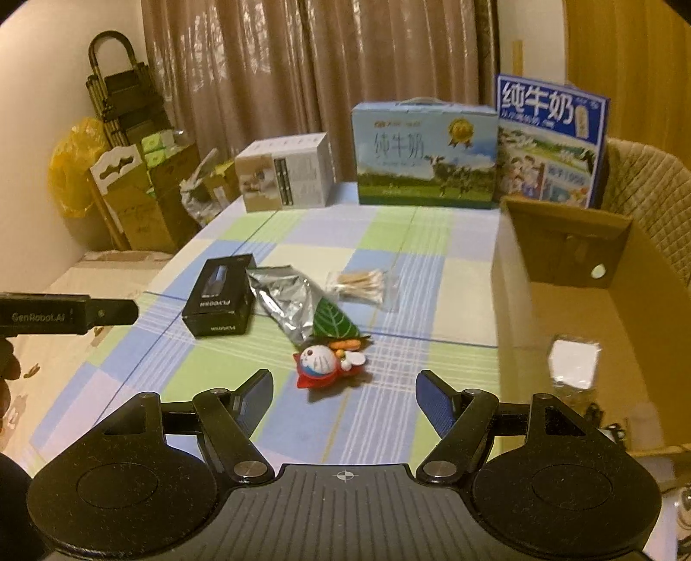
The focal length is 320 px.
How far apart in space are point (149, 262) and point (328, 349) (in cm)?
110.4

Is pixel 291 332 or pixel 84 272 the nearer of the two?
pixel 291 332

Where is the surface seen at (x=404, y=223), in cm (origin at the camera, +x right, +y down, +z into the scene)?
(10.7, -13.4, 56.6)

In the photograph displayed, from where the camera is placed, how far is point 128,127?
1.285 meters

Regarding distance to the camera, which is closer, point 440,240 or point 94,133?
point 440,240

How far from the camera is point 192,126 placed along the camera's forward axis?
1514mm

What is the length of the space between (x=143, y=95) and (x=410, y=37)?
4.882 ft

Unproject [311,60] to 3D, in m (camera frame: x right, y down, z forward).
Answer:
(-0.148, -1.063, 1.157)

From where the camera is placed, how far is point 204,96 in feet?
4.505

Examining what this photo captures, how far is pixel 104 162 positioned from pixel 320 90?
1.034 m

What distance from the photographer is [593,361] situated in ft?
0.831

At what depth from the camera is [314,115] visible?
1.326 m

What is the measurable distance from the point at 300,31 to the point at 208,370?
1438 mm

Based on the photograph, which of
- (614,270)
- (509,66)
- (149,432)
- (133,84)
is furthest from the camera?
(133,84)

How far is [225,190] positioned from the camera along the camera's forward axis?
108.1cm

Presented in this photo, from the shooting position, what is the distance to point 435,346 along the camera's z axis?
354mm

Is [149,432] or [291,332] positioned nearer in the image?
[149,432]

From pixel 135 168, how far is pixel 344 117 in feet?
3.247

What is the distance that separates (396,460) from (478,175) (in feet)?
1.677

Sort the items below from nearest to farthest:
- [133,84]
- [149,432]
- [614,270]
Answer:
[149,432], [614,270], [133,84]

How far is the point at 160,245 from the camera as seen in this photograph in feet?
3.723

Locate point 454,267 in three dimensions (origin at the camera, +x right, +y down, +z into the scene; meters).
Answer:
(0.162, -0.044, 0.457)

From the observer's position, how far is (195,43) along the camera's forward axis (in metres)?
1.166
